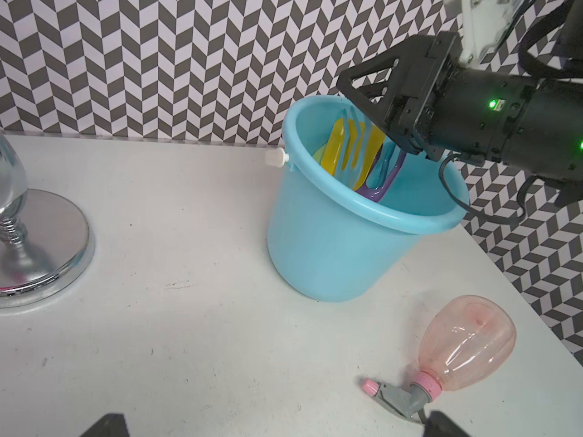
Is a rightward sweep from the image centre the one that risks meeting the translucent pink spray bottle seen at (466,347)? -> Yes.
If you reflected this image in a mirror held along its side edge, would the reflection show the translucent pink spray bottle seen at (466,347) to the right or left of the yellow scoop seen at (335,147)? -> Left.
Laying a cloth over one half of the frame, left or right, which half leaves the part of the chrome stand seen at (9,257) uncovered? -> Right.
